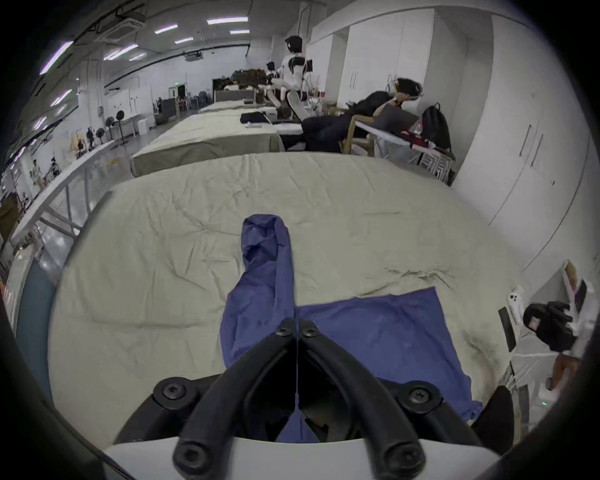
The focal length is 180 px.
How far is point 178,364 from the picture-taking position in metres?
0.200

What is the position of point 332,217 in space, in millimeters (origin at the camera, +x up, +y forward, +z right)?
(65, 486, 89)

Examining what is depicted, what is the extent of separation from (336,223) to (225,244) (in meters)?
0.286

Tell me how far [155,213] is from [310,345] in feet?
1.902

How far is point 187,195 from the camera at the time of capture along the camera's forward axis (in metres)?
0.492

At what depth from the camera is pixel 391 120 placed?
869 mm

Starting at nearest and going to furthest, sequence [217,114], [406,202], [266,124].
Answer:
[406,202], [266,124], [217,114]

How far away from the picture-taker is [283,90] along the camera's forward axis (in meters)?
1.590

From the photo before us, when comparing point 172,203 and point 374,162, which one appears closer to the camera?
point 172,203

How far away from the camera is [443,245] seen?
18.48 inches

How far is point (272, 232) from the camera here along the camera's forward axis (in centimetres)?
39.1

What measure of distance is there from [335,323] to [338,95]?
3704mm

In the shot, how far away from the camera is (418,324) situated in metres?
0.284

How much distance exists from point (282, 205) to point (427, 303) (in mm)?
457

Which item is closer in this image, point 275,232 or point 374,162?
point 275,232

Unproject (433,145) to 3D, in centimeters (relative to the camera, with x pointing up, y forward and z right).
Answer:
(69.7, 93.4, 97.1)

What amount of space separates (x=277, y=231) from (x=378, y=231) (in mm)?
283

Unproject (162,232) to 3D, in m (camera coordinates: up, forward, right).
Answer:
(0.022, 0.377, -0.363)

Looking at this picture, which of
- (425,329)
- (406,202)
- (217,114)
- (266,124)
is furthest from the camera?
(217,114)

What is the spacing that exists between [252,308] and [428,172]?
54.04 inches

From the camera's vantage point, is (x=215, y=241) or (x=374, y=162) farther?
(x=374, y=162)

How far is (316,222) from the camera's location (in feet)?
1.522

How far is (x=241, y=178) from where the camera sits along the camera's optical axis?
583 millimetres
